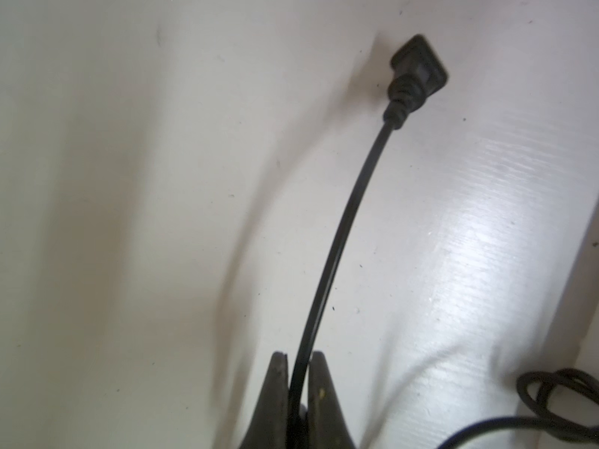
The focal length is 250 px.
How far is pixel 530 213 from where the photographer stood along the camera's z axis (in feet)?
0.46

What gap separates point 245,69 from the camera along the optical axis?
0.14m

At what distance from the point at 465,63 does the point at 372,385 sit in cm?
18.0

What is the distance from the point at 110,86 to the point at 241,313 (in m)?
0.15

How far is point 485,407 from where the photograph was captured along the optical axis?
146 mm

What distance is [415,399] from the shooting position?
5.79 inches

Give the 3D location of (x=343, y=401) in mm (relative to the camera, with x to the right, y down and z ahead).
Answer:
(26, 98, 149)

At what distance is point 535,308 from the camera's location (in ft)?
0.47

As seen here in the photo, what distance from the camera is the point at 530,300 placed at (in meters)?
0.14

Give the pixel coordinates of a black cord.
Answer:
(344, 217)

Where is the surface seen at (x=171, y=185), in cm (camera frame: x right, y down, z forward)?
(-7.7, -2.2, 14.9)

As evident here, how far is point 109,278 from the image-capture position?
0.15m

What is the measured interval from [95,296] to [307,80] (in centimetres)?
17.6

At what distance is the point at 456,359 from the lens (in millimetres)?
145

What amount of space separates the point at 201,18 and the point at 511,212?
206mm
